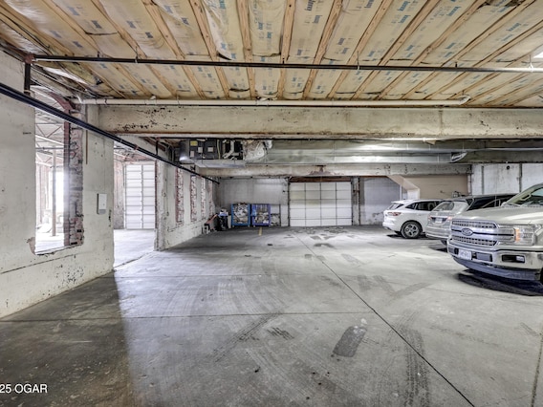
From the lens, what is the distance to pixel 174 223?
31.1ft

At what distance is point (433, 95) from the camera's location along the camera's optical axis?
15.4 feet

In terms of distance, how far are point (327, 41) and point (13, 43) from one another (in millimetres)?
3814

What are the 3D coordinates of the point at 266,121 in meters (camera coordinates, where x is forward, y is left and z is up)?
(5.21, 0.09, 1.59)

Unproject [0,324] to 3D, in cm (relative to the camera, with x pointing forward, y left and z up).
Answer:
(322, 311, -139)

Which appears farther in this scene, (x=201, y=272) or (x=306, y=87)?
(x=201, y=272)

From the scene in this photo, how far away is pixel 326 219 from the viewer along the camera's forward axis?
16563 millimetres

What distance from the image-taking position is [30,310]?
363 centimetres

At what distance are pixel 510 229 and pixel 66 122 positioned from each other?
297 inches

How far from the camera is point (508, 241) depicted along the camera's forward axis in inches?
149

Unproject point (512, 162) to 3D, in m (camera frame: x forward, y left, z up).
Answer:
(9.55, -9.00, 1.52)

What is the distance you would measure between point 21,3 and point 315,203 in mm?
15031

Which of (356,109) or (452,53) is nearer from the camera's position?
(452,53)

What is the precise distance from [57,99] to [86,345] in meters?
3.94

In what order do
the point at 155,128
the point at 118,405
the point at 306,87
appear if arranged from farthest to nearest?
the point at 155,128 → the point at 306,87 → the point at 118,405

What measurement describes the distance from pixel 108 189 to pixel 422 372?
603cm

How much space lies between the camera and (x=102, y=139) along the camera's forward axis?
18.0 ft

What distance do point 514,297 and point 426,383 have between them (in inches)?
113

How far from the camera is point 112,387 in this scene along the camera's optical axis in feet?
6.73

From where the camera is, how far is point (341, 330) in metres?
2.86

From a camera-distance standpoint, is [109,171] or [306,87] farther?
[109,171]

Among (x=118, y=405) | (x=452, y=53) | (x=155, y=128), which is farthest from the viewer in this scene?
(x=155, y=128)

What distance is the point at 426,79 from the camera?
411 cm
